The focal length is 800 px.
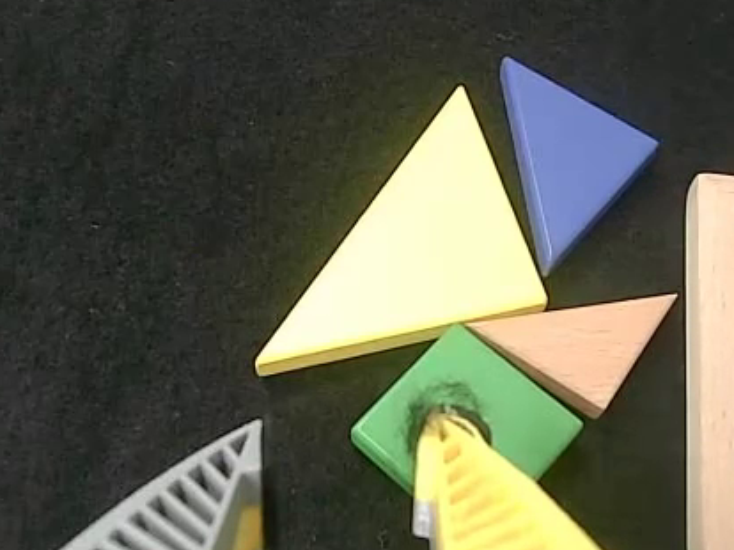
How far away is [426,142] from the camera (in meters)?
0.21

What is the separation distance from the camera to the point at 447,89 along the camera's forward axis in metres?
0.23

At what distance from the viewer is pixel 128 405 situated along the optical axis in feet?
0.59

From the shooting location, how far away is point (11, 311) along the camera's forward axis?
0.625ft

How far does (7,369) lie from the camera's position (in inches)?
7.20

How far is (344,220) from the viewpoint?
7.99 inches

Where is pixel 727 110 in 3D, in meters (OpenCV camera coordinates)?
(0.094, -0.043, 0.221)

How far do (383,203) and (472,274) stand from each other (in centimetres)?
2.9

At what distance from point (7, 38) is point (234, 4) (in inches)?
2.64

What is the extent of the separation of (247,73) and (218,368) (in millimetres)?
90

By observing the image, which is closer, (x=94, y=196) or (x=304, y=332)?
(x=304, y=332)

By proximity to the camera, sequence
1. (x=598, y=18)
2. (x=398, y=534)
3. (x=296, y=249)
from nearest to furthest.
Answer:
1. (x=398, y=534)
2. (x=296, y=249)
3. (x=598, y=18)

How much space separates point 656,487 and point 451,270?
63 millimetres

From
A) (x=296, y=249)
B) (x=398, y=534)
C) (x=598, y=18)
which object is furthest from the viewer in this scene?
(x=598, y=18)

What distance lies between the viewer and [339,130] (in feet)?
0.72

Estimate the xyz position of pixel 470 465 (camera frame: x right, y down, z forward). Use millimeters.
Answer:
(16, 29, 124)

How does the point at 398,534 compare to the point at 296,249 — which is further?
the point at 296,249

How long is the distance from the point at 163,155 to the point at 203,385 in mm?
68

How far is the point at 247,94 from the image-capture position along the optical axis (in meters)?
0.22

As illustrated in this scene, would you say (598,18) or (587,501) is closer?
(587,501)

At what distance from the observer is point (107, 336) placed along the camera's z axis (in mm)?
187

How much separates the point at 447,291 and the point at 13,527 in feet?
0.35

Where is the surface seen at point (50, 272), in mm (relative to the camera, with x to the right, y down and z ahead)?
(-78, -1, 196)
